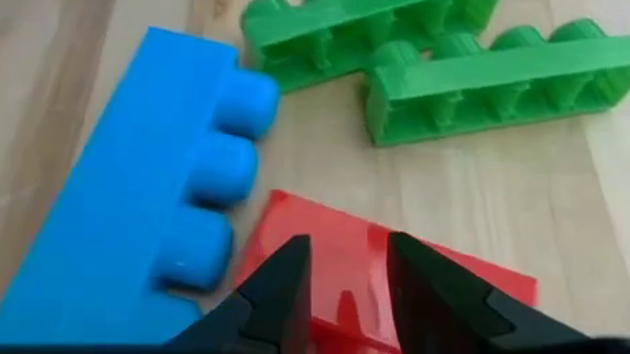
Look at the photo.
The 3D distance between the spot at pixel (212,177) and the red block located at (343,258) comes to 2.1 inches.
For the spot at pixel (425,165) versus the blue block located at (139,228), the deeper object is the spot at pixel (425,165).
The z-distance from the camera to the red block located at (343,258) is 5.6 inches.
